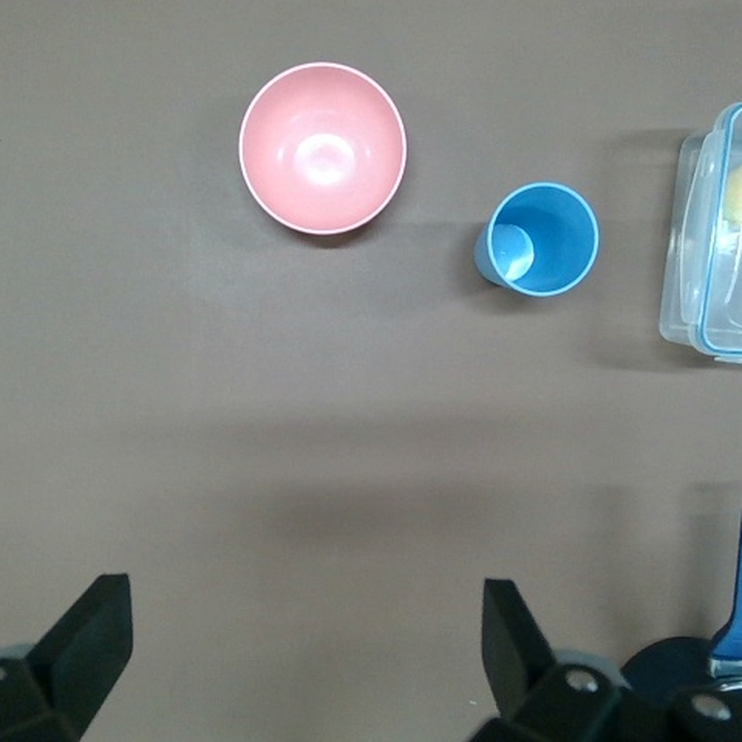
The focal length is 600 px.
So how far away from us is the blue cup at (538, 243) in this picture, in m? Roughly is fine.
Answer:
0.53 m
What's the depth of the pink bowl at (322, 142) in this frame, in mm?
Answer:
520 mm
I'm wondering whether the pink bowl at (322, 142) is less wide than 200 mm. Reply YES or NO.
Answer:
YES
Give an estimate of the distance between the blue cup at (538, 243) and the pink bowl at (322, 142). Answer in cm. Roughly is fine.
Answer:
21 cm
